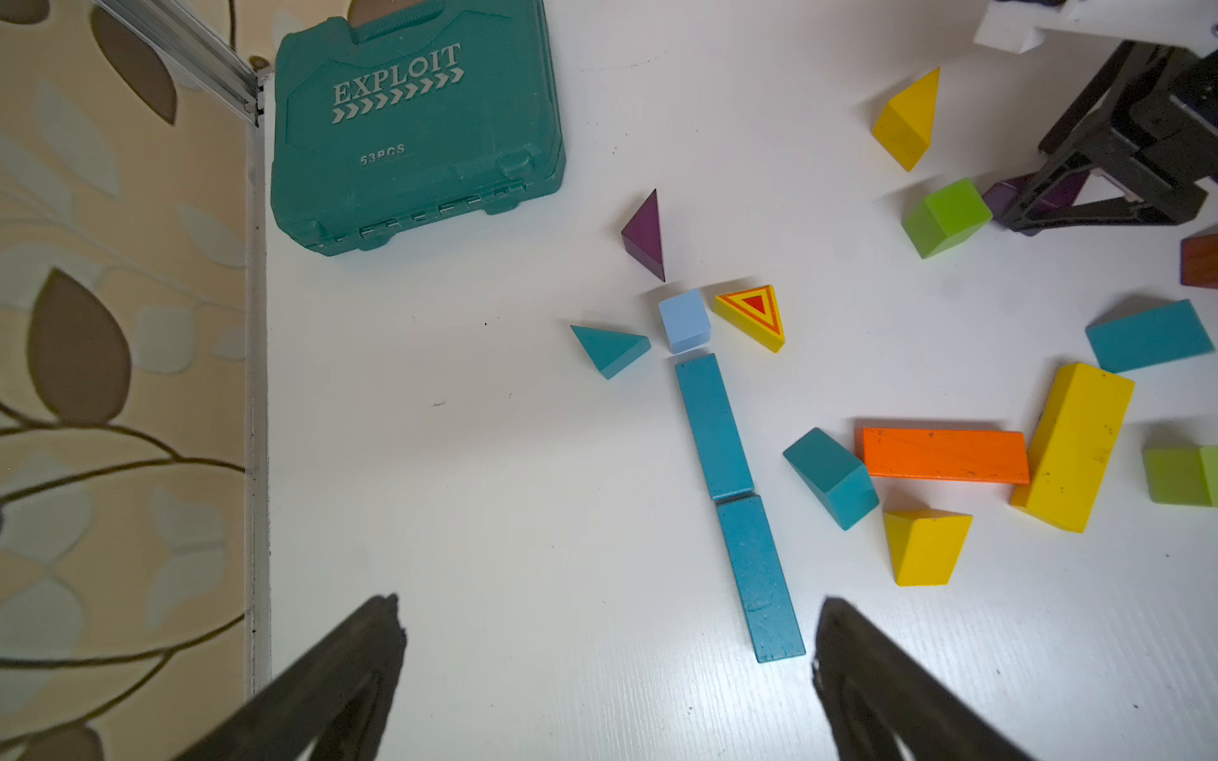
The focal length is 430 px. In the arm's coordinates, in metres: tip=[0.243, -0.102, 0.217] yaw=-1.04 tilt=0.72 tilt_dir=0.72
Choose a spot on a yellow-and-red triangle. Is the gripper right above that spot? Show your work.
Yellow-and-red triangle: pixel (755, 302)
Where the gripper would land: (658, 531)
Gap right in the picture ≈ 0.071 m
Gap up in the picture ≈ 0.140 m
Picture right, in the arm's axes = (cos(yaw), sin(yaw)) = (cos(-1.04), sin(-1.04)) = (0.506, -0.862)
Picture up, in the arm's axes = (-sin(yaw), cos(yaw)) = (0.862, 0.506)
Move = gap right * picture right + gap up * picture up = 0.071 * (0.506, -0.862) + 0.140 * (0.862, 0.506) = (0.157, 0.010) m
Goal = tip + move = (0.243, -0.102) + (0.157, 0.010) = (0.400, -0.092) m
Distance to move = sqrt(0.157^2 + 0.010^2) = 0.157 m
Lined up (within 0.02 m)? 0.157 >= 0.02, so no
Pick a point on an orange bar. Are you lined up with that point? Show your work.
Orange bar: pixel (903, 453)
Where the gripper would land: (658, 531)
Gap right in the picture ≈ 0.153 m
Gap up in the picture ≈ 0.047 m
Picture right, in the arm's axes = (cos(yaw), sin(yaw)) = (cos(-1.04), sin(-1.04)) = (0.506, -0.862)
Picture up, in the arm's axes = (-sin(yaw), cos(yaw)) = (0.862, 0.506)
Move = gap right * picture right + gap up * picture up = 0.153 * (0.506, -0.862) + 0.047 * (0.862, 0.506) = (0.118, -0.108) m
Goal = tip + move = (0.243, -0.102) + (0.118, -0.108) = (0.361, -0.210) m
Distance to move = sqrt(0.118^2 + (-0.108)^2) = 0.160 m
Lined up (within 0.02 m)? 0.160 >= 0.02, so no
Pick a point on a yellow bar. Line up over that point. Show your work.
Yellow bar: pixel (1088, 397)
Where the gripper would land: (658, 531)
Gap right in the picture ≈ 0.256 m
Gap up in the picture ≈ 0.076 m
Picture right, in the arm's axes = (cos(yaw), sin(yaw)) = (cos(-1.04), sin(-1.04)) = (0.506, -0.862)
Picture up, in the arm's axes = (-sin(yaw), cos(yaw)) = (0.862, 0.506)
Move = gap right * picture right + gap up * picture up = 0.256 * (0.506, -0.862) + 0.076 * (0.862, 0.506) = (0.195, -0.182) m
Goal = tip + move = (0.243, -0.102) + (0.195, -0.182) = (0.438, -0.284) m
Distance to move = sqrt(0.195^2 + (-0.182)^2) = 0.267 m
Lined up to begin with (within 0.02 m)? 0.267 >= 0.02, so no
